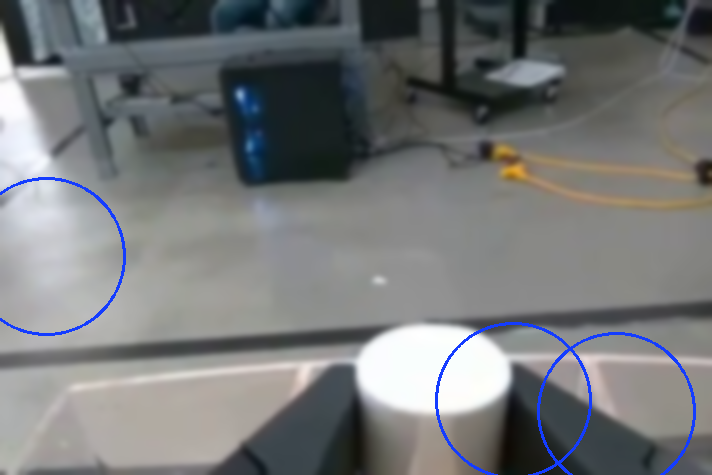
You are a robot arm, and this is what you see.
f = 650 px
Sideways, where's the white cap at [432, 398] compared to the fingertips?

Left: 0.2 cm

